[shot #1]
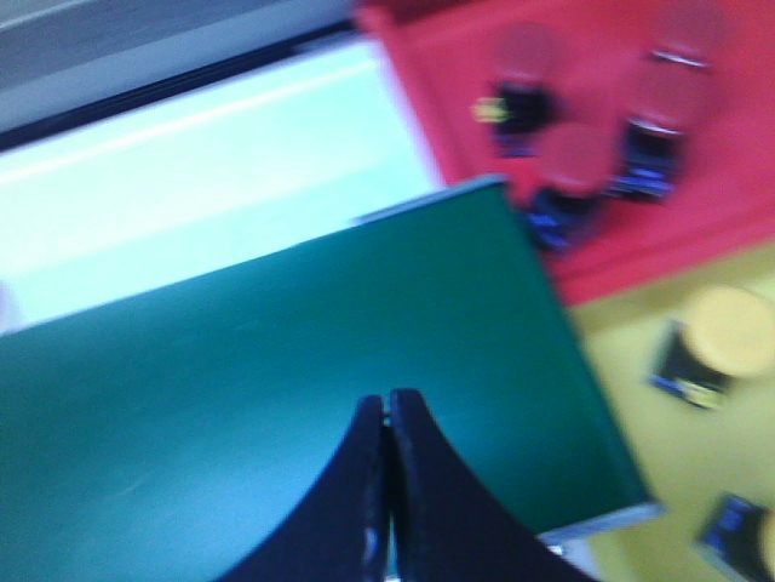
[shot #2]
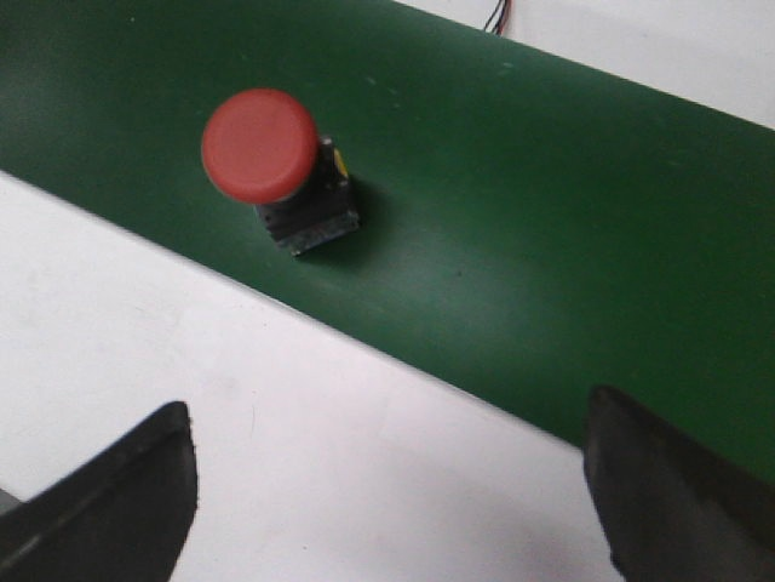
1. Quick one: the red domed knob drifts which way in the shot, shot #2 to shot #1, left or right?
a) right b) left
a
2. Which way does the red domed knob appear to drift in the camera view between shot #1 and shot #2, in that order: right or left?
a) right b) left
b
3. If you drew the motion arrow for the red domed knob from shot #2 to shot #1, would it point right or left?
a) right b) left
a
